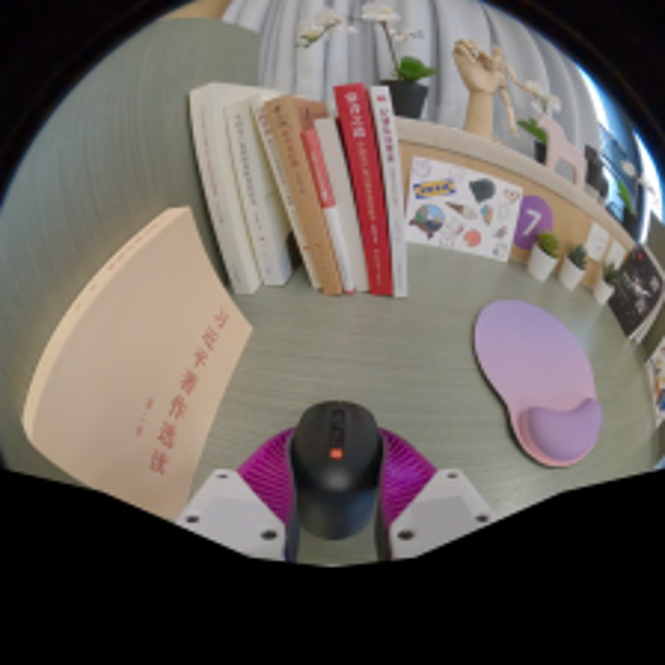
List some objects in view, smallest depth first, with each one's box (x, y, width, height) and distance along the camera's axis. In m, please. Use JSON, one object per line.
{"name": "red book", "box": [332, 83, 60, 211], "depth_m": 0.166}
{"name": "white book", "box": [368, 86, 39, 211], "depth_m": 0.167}
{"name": "brown book", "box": [264, 95, 77, 199], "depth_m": 0.168}
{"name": "white book", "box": [315, 116, 53, 175], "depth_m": 0.182}
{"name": "white book", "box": [190, 83, 71, 211], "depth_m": 0.218}
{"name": "white book", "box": [226, 98, 68, 187], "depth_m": 0.253}
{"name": "small potted plant", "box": [528, 232, 30, 50], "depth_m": 0.334}
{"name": "sticker sheet", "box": [407, 157, 115, 104], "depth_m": 0.363}

